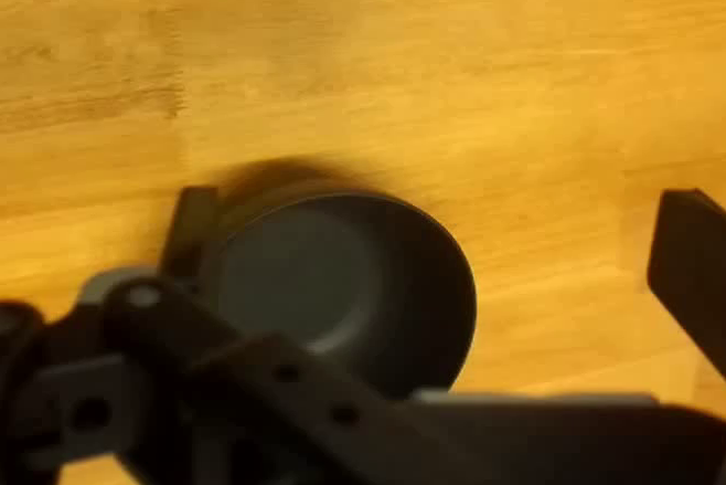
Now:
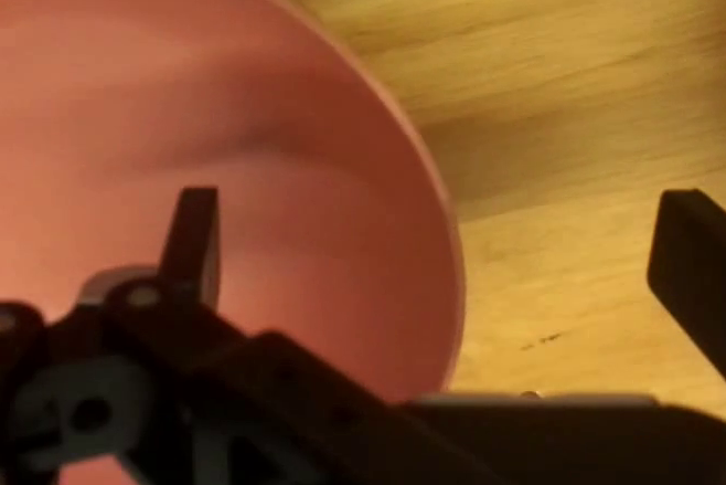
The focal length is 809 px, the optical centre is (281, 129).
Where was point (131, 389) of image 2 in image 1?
on the gripper
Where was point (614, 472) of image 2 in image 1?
on the gripper
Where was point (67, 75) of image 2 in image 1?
out of view
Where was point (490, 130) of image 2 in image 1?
hidden
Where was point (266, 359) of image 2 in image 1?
on the gripper
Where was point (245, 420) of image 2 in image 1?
on the gripper
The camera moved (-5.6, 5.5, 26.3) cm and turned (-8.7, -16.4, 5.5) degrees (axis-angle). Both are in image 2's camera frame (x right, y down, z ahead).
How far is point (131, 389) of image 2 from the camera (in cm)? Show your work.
Same point in image 1: it moves with the camera, so can't triangulate
Estimated depth: about 11.4 cm
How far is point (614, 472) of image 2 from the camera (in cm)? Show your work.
Same point in image 1: it moves with the camera, so can't triangulate
Estimated depth: about 8.5 cm
